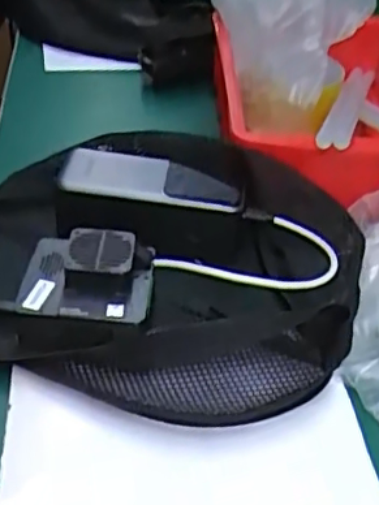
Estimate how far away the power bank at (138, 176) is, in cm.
51.3
